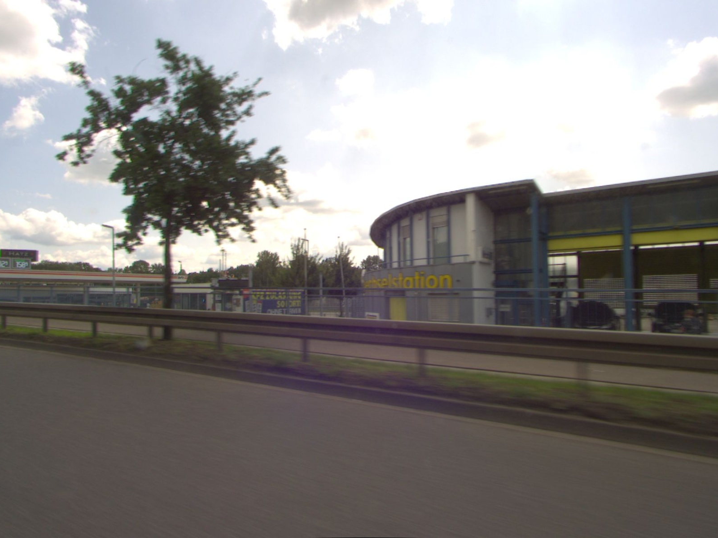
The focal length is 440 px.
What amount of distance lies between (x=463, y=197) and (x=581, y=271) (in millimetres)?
12990

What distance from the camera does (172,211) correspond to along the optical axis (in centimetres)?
949

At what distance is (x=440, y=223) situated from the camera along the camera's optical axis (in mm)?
20424

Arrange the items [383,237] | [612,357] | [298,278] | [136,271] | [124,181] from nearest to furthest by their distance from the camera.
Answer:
[612,357]
[124,181]
[383,237]
[298,278]
[136,271]

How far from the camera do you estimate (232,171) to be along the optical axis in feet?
30.1

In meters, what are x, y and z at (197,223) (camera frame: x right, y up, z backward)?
(-4.27, 1.16, -11.73)

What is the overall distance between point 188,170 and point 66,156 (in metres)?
2.28

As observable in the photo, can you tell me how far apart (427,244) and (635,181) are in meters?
8.61

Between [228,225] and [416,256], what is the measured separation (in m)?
11.6

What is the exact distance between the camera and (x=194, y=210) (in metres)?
11.6

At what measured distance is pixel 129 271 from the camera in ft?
176

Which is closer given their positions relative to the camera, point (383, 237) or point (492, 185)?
point (492, 185)

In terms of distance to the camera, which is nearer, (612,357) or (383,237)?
(612,357)

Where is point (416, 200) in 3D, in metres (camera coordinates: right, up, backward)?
(2.62, 3.01, -20.21)

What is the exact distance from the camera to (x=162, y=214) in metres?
9.37

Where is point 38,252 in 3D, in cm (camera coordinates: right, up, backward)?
(-3476, 173, -4826)

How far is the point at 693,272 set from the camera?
2430 cm

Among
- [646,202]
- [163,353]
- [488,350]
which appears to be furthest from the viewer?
[646,202]

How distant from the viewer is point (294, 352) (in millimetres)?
8416

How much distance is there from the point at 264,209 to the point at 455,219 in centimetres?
1188

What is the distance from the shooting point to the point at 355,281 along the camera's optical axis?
38.3m

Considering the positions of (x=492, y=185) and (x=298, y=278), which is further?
(x=298, y=278)

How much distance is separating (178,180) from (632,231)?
1651 cm
